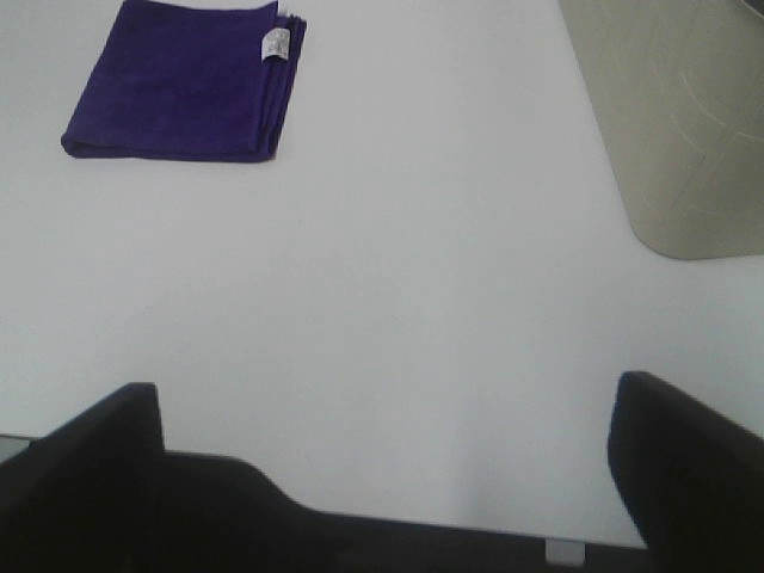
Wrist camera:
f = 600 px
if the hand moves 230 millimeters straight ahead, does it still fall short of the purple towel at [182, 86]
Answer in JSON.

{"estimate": true}

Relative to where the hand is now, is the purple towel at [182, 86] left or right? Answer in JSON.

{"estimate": "left"}

